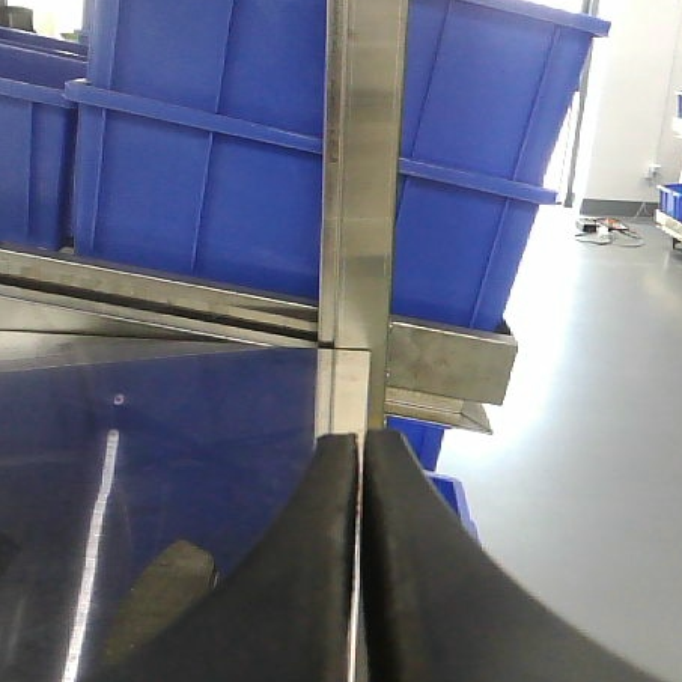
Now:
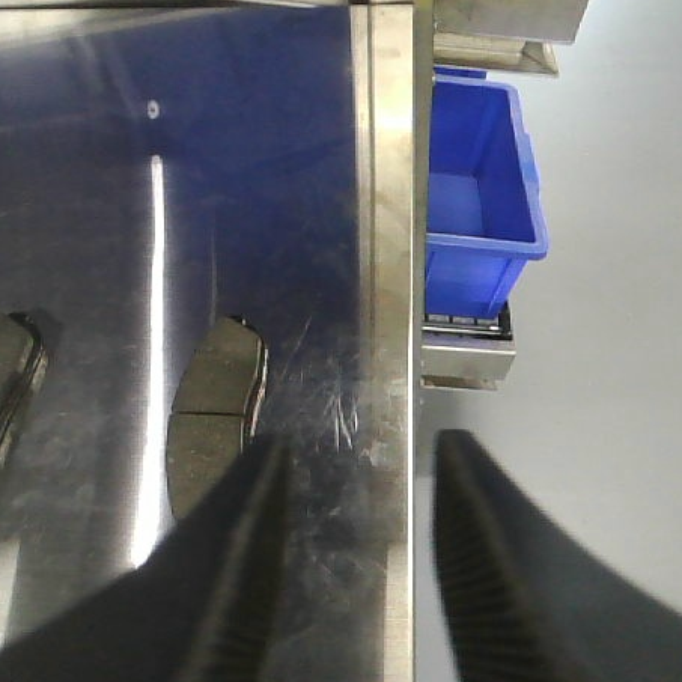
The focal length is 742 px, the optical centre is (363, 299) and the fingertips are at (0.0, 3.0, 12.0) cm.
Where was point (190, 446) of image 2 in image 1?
[130, 641]
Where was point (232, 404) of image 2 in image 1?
[178, 609]
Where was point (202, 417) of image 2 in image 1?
[147, 618]
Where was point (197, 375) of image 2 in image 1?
[148, 583]
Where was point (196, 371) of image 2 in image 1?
[147, 579]
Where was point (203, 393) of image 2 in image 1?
[151, 598]
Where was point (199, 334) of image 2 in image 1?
[150, 558]
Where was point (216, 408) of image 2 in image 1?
[161, 611]
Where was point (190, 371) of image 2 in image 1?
[141, 579]
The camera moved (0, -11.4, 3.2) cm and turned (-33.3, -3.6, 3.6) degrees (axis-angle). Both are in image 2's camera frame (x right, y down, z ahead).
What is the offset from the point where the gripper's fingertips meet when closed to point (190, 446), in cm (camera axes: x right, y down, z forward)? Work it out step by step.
In image 1: (130, 641)
Lens distortion: small
Without the rotation = (130, 641) rotated by (33.3, 3.6, -3.6) degrees = (205, 197)
Disparity in y = 197 - 446 = -249 px
Pixels from centre = 197 - 299 = -102 px
Depth = (focal length * move down - pixels from centre * move ahead) / disparity = (742 * (-11.4) - (-102) * 3.2) / (-249) = (-8458.8 - (-326.4)) / (-249) = -8132.4 / (-249) = 32.7 cm
Right of the camera = (x - centre x) * depth / focal length = (190 - 363) * 32.7 / 742 = -7.6 cm
Down from the camera = (y - centre y) * depth / focal length = (446 - 299) * 32.7 / 742 = 6.5 cm
Offset = (right, down, depth) - fingertips = (-7.6, 6.5, 32.7) - (0.0, 3.0, 12.0) = (-7.6, 3.5, 20.7) cm
Between the fingers? no
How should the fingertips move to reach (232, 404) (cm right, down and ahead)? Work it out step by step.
In image 1: (178, 609)
Lens distortion: small
Without the rotation = (178, 609) rotated by (33.3, 3.6, -3.6) degrees = (243, 168)
Disparity in y = 168 - 404 = -236 px
Pixels from centre = 168 - 299 = -131 px
Depth = (focal length * move down - pixels from centre * move ahead) / disparity = (742 * (-11.4) - (-131) * 3.2) / (-236) = (-8458.8 - (-419.2)) / (-236) = -8039.6 / (-236) = 34.1 cm
Right of the camera = (x - centre x) * depth / focal length = (232 - 363) * 34.1 / 742 = -6.0 cm
Down from the camera = (y - centre y) * depth / focal length = (404 - 299) * 34.1 / 742 = 4.8 cm
Offset = (right, down, depth) - fingertips = (-6.0, 4.8, 34.1) - (0.0, 3.0, 12.0) = (-6.0, 1.8, 22.1) cm
Between the fingers? no
